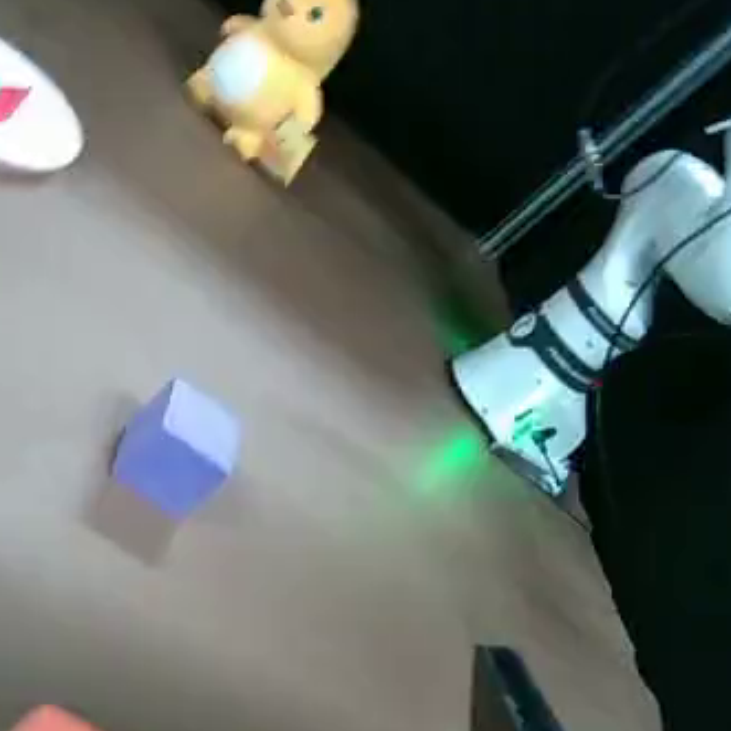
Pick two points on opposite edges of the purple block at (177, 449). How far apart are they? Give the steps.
Actual size ≈ 8.3 cm
Opposite edges: (146, 497), (212, 398)
Size in pixels = √((212 − 146)² + (497 − 398)²) = 119 px
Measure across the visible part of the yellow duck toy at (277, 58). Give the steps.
Actual size ≈ 15.2 cm
Opposite edges: (223, 24), (318, 84)
Size in pixels = √((318 − 223)² + (84 − 24)²) = 112 px
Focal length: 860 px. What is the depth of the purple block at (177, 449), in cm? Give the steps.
Distance from the camera = focal length × actual size / size in pixels = 860 × 8.3 / 119 = 60.0 cm
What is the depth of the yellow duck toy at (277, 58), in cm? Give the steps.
Distance from the camera = focal length × actual size / size in pixels = 860 × 15.2 / 112 = 116.7 cm
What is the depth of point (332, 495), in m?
0.77
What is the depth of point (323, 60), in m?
1.07
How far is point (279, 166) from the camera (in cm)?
112.6
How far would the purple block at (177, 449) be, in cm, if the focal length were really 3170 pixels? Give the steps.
Distance from the camera = focal length × actual size / size in pixels = 3170 × 8.3 / 119 = 221.1 cm
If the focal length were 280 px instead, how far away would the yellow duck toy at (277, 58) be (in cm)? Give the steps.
Distance from the camera = focal length × actual size / size in pixels = 280 × 15.2 / 112 = 38.0 cm
